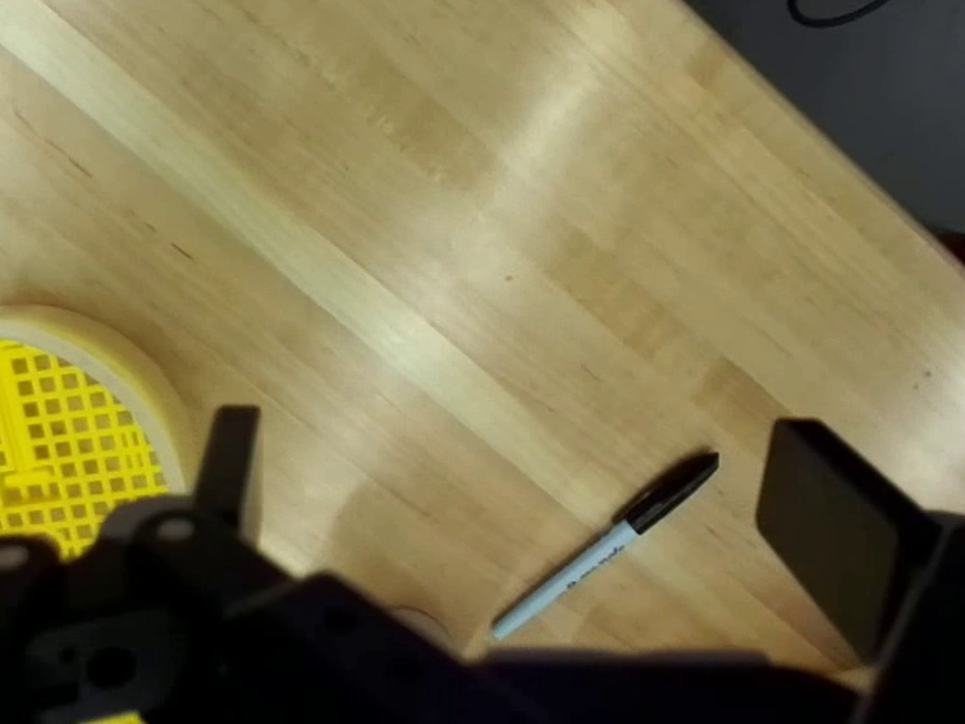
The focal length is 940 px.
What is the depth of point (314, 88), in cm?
41.7
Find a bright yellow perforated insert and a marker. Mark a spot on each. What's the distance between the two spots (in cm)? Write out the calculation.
Bright yellow perforated insert: pixel (1, 444), depth ≈ 45.1 cm
Marker: pixel (689, 473), depth ≈ 44.8 cm
Difference in the image plane ≈ 32.9 cm
Depth difference = 45.1 − 44.8 = 0.3 cm
Total distance = √(difference in the image plane² + depth difference²) = √(32.9² + 0.3²) = 32.9 cm
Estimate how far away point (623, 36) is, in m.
0.406
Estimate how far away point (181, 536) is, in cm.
11.3
